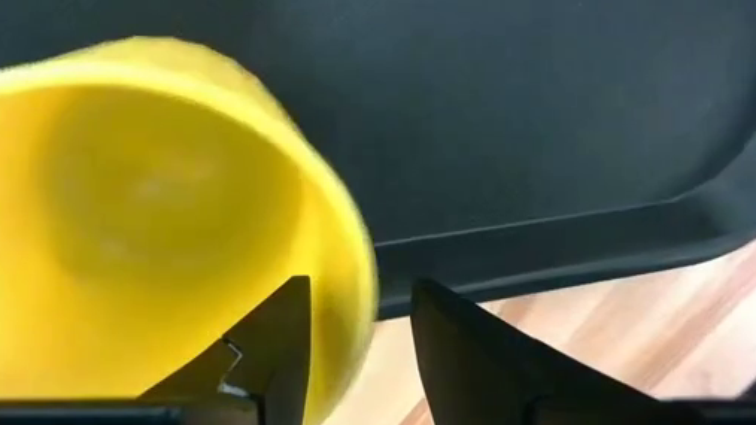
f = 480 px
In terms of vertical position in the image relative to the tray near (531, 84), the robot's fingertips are further down.
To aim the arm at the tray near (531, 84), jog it 8.0 centimeters to the right and 3.7 centimeters up.
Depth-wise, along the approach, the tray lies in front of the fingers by 11.5 centimeters.
